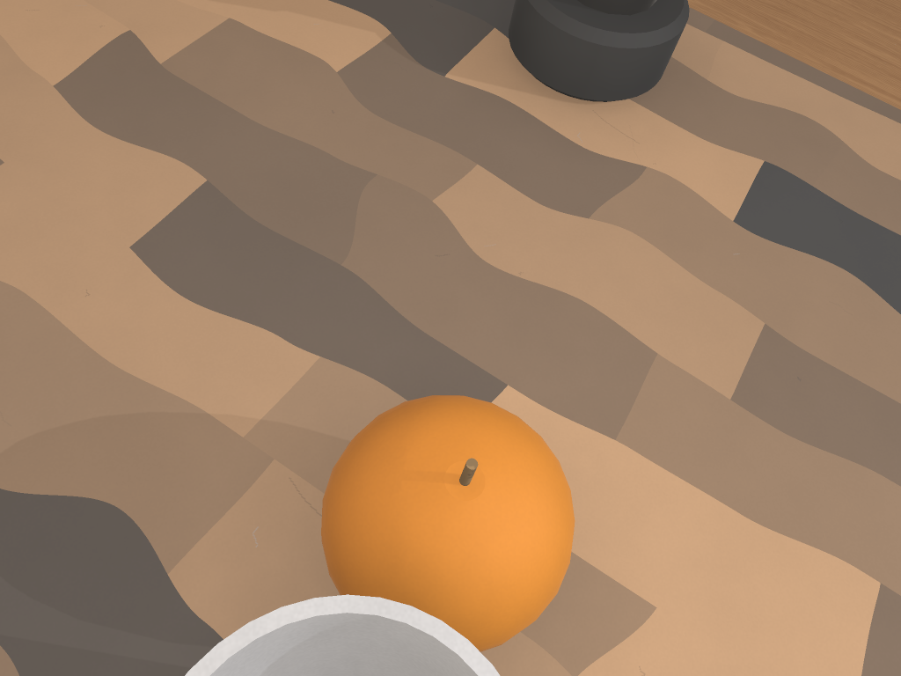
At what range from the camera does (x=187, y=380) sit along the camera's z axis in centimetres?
22.5

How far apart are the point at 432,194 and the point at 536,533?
0.513ft

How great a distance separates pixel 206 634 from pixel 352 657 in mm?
64

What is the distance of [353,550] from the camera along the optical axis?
0.16 metres

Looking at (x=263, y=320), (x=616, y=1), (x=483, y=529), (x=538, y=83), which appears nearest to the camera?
(x=483, y=529)

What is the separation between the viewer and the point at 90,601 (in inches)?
7.47

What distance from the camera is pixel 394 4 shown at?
33.5 centimetres

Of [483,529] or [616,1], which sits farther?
[616,1]

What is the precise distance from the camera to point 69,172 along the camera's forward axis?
10.26 inches

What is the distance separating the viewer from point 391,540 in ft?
0.51

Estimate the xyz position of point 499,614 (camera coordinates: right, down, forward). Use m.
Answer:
(0.011, 0.061, 0.158)

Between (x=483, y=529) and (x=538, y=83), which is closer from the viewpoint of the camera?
(x=483, y=529)

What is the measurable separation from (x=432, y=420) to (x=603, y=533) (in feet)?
0.26

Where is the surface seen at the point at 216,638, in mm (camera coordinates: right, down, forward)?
(-61, 79, 189)

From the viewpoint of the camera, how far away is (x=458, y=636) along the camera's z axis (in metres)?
0.12

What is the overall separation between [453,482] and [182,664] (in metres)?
0.09

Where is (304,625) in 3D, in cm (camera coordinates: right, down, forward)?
(-2.5, 5.0, 12.5)

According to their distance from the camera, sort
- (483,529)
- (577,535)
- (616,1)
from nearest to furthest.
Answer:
(483,529) < (577,535) < (616,1)

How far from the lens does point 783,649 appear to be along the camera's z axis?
0.21 metres

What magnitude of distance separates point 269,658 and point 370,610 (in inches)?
0.91

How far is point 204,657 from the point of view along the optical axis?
0.386 feet

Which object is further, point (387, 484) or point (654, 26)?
point (654, 26)

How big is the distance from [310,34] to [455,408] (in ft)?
0.71
